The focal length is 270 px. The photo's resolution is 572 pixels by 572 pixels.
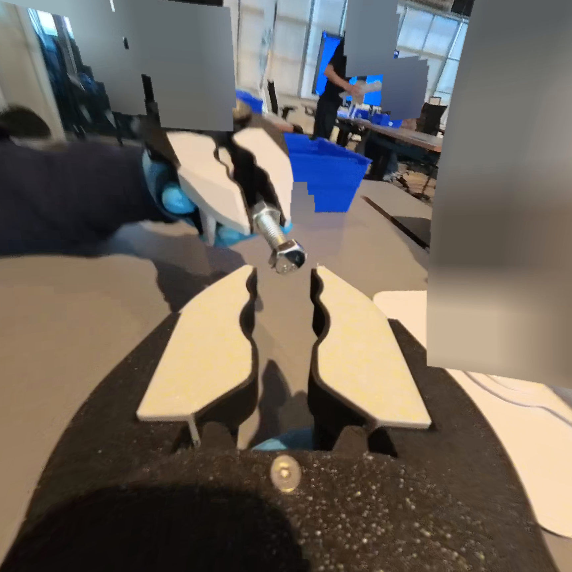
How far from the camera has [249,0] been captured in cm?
485.6

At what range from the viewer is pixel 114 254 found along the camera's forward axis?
31.2 cm

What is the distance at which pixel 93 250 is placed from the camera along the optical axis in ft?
1.000

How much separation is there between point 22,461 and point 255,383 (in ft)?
0.554

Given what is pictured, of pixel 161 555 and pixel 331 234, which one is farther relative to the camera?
pixel 331 234

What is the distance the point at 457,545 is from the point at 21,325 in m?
0.297

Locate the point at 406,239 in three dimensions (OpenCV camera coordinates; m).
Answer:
(0.217, -0.084, 0.482)

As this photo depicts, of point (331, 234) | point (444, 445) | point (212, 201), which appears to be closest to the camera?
point (444, 445)

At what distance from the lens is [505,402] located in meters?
0.226

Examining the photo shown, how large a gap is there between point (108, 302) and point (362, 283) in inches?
11.16

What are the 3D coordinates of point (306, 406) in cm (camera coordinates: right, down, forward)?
(1.5, 8.9, 19.8)

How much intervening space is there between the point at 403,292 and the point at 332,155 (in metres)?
0.387

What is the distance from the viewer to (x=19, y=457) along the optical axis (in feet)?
0.482

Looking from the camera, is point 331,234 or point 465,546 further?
point 331,234

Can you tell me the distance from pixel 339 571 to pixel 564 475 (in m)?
0.250

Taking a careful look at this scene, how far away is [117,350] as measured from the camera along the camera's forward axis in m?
0.210

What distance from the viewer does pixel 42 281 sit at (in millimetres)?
258

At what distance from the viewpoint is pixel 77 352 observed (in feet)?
0.669

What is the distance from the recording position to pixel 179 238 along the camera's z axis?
0.364m

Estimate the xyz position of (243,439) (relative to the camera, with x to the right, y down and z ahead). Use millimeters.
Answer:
(-27, 100, 173)

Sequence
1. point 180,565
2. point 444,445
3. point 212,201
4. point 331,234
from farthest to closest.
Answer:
point 331,234, point 212,201, point 444,445, point 180,565

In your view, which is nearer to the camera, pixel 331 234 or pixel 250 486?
pixel 250 486

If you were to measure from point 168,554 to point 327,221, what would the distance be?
493 mm
